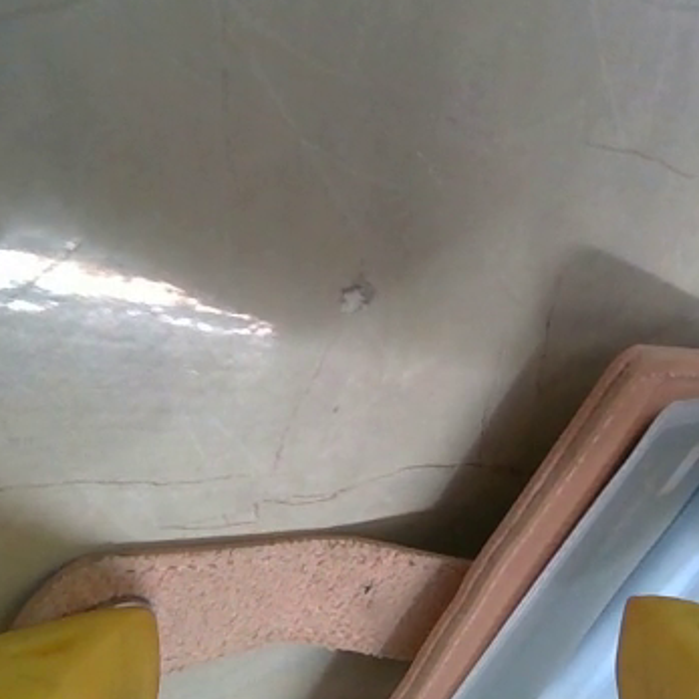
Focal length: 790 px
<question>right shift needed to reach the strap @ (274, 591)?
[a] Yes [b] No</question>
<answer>[b] No</answer>
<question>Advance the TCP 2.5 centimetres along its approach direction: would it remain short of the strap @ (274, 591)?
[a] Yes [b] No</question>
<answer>[b] No</answer>
